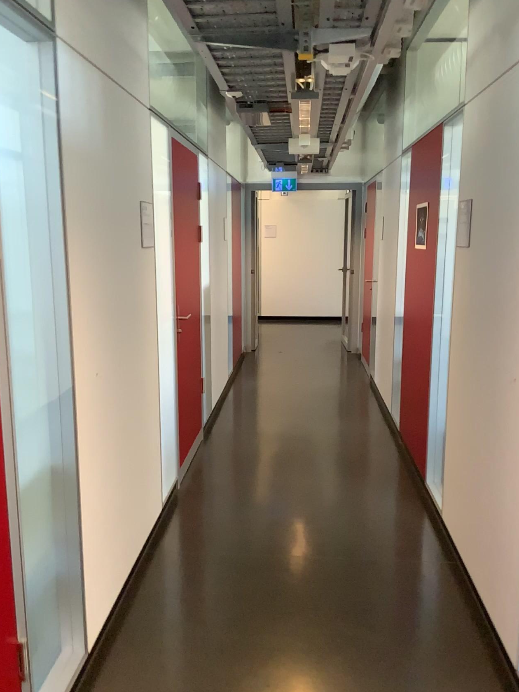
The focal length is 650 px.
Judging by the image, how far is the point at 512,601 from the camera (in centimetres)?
219

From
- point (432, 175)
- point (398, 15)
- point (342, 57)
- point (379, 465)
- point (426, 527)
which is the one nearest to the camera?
point (398, 15)

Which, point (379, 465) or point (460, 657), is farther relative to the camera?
point (379, 465)

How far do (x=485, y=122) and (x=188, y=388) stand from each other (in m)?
2.50

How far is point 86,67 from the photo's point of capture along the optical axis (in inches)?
87.9

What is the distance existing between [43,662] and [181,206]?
2804 mm

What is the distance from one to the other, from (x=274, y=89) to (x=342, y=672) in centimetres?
281

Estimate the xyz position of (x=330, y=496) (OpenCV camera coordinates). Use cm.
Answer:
(43, 91, 396)

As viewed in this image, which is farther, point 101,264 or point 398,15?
point 101,264

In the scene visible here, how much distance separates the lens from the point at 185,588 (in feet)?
9.55

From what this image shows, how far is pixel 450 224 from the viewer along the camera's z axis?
3.25 m

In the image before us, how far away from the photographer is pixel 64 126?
2.09m

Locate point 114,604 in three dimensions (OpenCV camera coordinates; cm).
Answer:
(-61, 109, 275)

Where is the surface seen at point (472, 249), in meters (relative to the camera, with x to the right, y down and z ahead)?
(0.93, -0.42, 2.87)

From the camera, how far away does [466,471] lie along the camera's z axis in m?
2.92

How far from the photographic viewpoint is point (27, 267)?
2104 millimetres

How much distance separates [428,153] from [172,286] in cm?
175

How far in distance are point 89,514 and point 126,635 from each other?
58 centimetres

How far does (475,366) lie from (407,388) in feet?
5.28

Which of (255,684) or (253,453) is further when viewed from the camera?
(253,453)

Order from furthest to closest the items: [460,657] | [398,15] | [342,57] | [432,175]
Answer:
[432,175] > [342,57] > [460,657] > [398,15]

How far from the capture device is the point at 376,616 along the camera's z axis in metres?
2.71

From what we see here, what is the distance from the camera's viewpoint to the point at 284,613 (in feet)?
8.94
